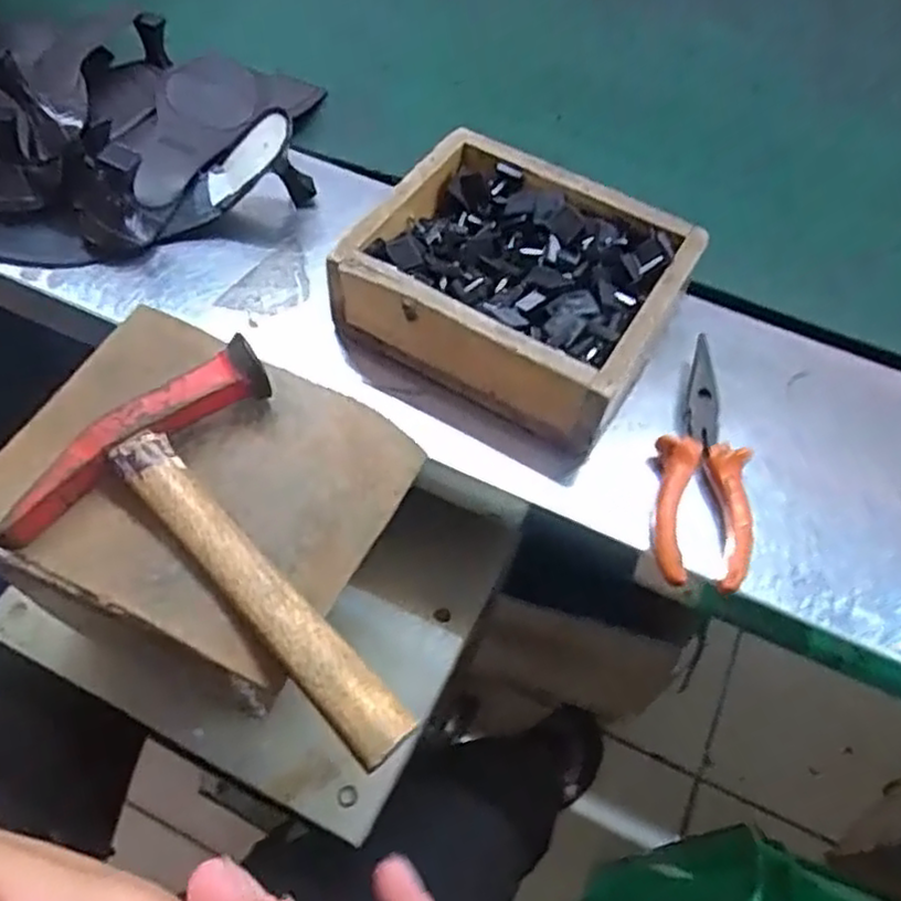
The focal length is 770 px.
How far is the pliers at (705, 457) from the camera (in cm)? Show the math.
Edge pixels: (700, 335), (733, 592)
Real size across the line of sight: about 14.9 cm
Apparent size = sqrt((733 - 700)^2 + (592 - 335)^2) = 259 px
Distance = focal length * real size / apparent size = 770 * 14.9 / 259 = 44.3 cm
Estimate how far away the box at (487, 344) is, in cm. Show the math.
Edge pixels: (360, 218), (643, 370)
Real size across the line of sight: about 19.6 cm
Apparent size = sqrt((643 - 360)^2 + (370 - 218)^2) = 321 px
Distance = focal length * real size / apparent size = 770 * 19.6 / 321 = 47.0 cm
